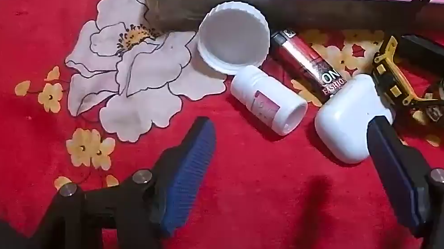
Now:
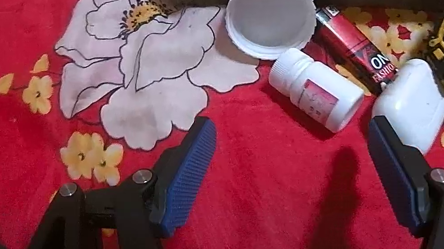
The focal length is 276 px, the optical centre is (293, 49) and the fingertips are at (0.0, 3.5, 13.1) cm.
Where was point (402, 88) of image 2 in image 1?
[343, 100]
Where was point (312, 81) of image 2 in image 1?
[261, 92]
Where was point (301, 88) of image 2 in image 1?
[252, 98]
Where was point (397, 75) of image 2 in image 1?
[341, 88]
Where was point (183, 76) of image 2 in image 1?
[164, 86]
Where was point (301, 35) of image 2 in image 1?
[258, 54]
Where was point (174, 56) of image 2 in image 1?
[158, 71]
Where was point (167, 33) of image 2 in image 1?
[153, 52]
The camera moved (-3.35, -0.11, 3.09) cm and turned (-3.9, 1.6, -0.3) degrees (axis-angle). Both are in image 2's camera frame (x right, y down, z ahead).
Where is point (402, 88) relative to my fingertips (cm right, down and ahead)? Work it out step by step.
Match in image 1: (343, 100)
Lens distortion: too large to triangulate
Depth by eye ≈ 14.0 cm
Right of the camera ≈ 5.9 cm
Down from the camera ≈ 2.1 cm
From the fingertips = (right, down, depth) - fingertips = (5.9, 2.1, 14.0) - (0.0, 3.5, 13.1) = (5.9, -1.4, 0.9) cm
Between the fingers? no
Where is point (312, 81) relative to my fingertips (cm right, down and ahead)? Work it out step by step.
Match in image 1: (261, 92)
Lens distortion: small
With the camera's turn undone = (261, 92) rotated by (3.9, -1.6, 0.3) degrees = (253, 73)
Parallax in x = 253 - 312 = -59 px
Pixels from centre = 253 - 293 = -40 px
Depth = (focal length · move right - pixels from centre · move ahead) / parallax = (276 · (-3.35) - (-40) · 3.09) / (-59) = (-924.6 - (-123.6)) / (-59) = -801 / (-59) = 13.6 cm
Right of the camera = (x - centre x) · depth / focal length = (312 - 293) · 13.6 / 276 = 0.9 cm
Down from the camera = (y - centre y) · depth / focal length = (81 - 49) · 13.6 / 276 = 1.6 cm
From the fingertips = (right, down, depth) - fingertips = (0.9, 1.6, 13.6) - (0.0, 3.5, 13.1) = (0.9, -1.9, 0.5) cm
Between the fingers? maybe
